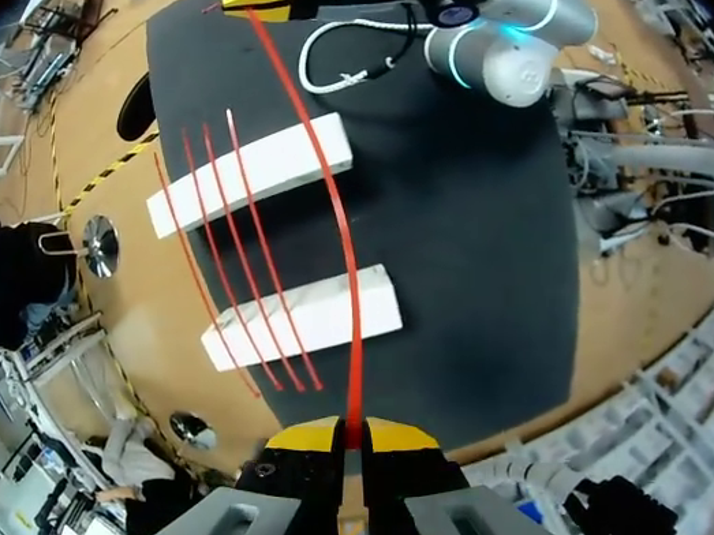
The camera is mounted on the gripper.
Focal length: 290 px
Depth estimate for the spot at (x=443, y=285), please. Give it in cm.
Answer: I'd say 47.0 cm.
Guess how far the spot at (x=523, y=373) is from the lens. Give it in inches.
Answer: Approximately 20.3 in.
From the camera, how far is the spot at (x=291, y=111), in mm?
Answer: I'd estimate 397 mm.
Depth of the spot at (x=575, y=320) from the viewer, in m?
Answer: Estimated at 0.489 m.
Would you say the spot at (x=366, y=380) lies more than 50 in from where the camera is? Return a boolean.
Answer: False
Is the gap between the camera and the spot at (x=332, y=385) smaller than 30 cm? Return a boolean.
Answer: False
